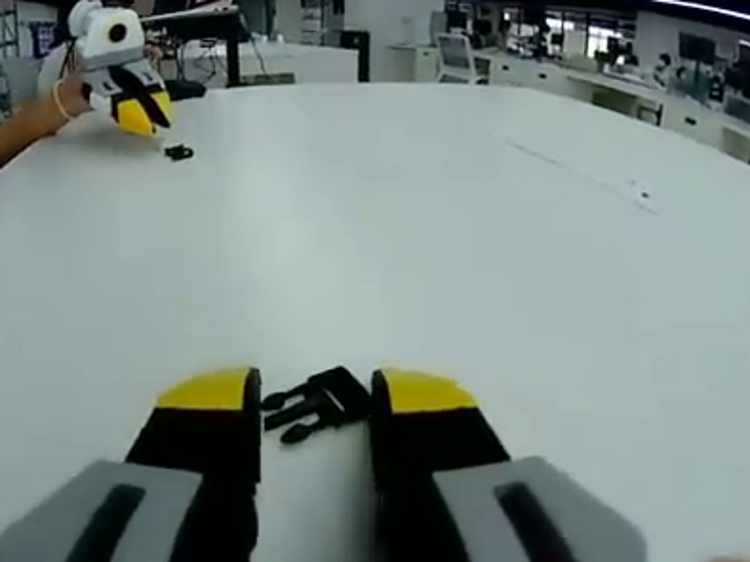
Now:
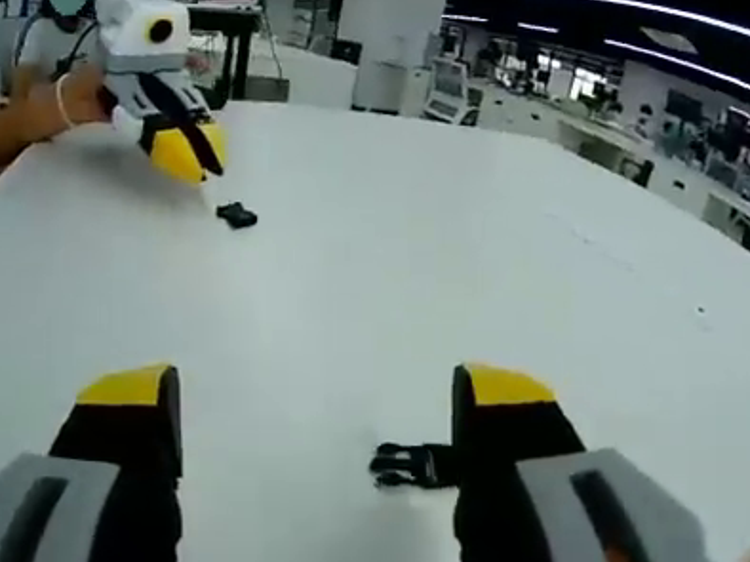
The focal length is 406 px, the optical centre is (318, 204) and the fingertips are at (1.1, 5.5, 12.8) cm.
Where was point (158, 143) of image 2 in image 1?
[121, 112]
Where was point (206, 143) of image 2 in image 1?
[156, 106]
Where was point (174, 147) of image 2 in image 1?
[131, 112]
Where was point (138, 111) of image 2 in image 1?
[106, 92]
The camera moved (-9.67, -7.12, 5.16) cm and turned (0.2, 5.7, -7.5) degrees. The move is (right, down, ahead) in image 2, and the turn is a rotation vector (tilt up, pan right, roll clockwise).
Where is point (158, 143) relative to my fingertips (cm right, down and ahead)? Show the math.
Match in image 1: (121, 112)
Lens distortion: too large to triangulate
Estimated depth ≈ 29.0 cm
Right of the camera ≈ -12.2 cm
Down from the camera ≈ -4.6 cm
Offset = (right, down, depth) − fingertips = (-12.2, -4.6, 29.0) − (1.1, 5.5, 12.8) = (-13.3, -10.1, 16.2) cm
Would closing now pinch that exact spot? no
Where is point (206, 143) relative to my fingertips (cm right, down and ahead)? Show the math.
Match in image 1: (156, 106)
Lens distortion: too large to triangulate
Estimated depth ≈ 30.7 cm
Right of the camera ≈ -8.8 cm
Down from the camera ≈ -4.8 cm
Offset = (right, down, depth) − fingertips = (-8.8, -4.8, 30.7) − (1.1, 5.5, 12.8) = (-9.9, -10.3, 17.9) cm
Would closing now pinch that exact spot? no
